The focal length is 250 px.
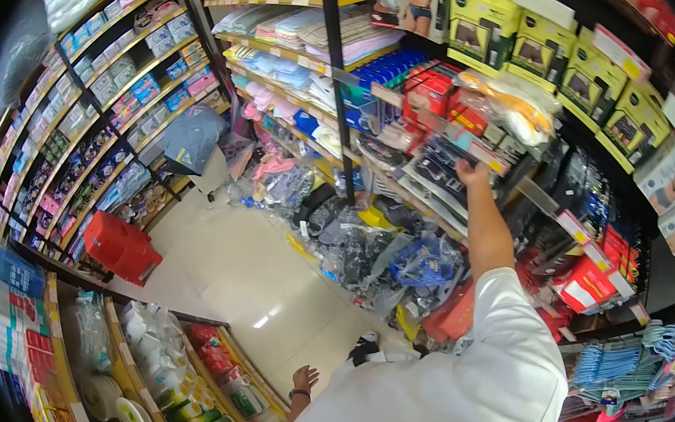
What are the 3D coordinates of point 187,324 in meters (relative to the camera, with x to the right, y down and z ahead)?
(-0.798, 0.588, 1.047)

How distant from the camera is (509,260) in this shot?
352 mm

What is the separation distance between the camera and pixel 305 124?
3.812 feet

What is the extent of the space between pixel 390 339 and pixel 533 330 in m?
1.31

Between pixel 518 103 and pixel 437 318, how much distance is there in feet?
2.91

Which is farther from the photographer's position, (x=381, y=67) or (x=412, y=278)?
(x=412, y=278)

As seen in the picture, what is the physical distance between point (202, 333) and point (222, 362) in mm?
213

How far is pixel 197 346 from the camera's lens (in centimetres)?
106.7

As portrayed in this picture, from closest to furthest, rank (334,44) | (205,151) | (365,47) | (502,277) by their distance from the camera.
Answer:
(502,277) → (334,44) → (365,47) → (205,151)

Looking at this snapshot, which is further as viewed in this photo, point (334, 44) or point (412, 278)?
point (412, 278)

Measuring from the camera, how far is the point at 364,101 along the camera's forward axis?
27.77 inches

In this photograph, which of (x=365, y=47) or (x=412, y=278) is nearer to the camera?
(x=365, y=47)

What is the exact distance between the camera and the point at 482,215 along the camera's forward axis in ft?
1.48

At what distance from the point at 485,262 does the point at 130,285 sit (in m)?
2.44

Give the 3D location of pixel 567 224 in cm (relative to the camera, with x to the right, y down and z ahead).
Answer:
(47.6, 2.4, 35.6)

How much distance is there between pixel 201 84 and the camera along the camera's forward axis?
1.58 metres

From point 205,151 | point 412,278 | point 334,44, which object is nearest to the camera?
point 334,44

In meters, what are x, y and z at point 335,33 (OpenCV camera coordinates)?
(-0.012, -0.495, 0.571)

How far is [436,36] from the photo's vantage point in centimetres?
46.2

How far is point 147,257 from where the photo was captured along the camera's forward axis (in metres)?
1.61

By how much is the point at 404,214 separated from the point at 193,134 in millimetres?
1511

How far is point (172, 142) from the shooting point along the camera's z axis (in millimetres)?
1520

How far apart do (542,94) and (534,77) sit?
44 millimetres
